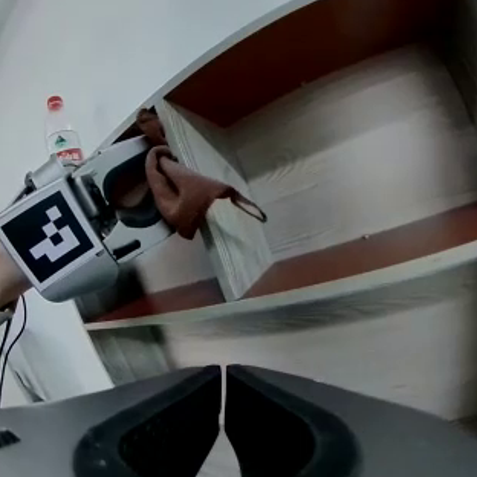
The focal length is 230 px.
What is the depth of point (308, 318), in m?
0.31
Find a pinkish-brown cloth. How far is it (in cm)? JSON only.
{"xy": [182, 191], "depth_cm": 17.6}
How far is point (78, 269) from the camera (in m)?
0.14
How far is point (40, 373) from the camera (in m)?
1.22
